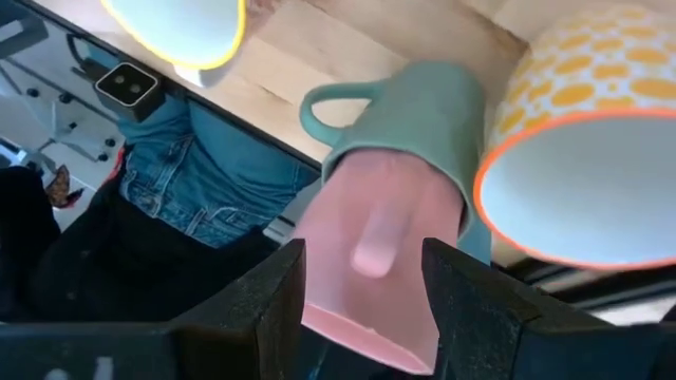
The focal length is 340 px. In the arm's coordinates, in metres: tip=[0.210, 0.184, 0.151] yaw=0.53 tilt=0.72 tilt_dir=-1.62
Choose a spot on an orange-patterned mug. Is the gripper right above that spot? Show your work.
Orange-patterned mug: at (576, 181)
Spot straight below the gripper: (476, 19)
Gap right in the picture ≈ 0.065 m
Gap up in the picture ≈ -0.014 m
Picture right, in the arm's axes = (cos(yaw), sin(yaw)) = (cos(0.53), sin(0.53)) = (0.863, 0.506)
Picture up, in the arm's axes = (-sin(yaw), cos(yaw)) = (-0.506, 0.863)
Move = gap right × picture right + gap up × picture up = 0.065 × (0.863, 0.506) + (-0.014) × (-0.506, 0.863) = (0.063, 0.021) m
Target = tip + move = (0.210, 0.184) + (0.063, 0.021) = (0.273, 0.205) m
Length of the move = √(0.063² + 0.021²) = 0.066 m
Lined up (within 0.02 m)? 0.066 ≥ 0.02, so no
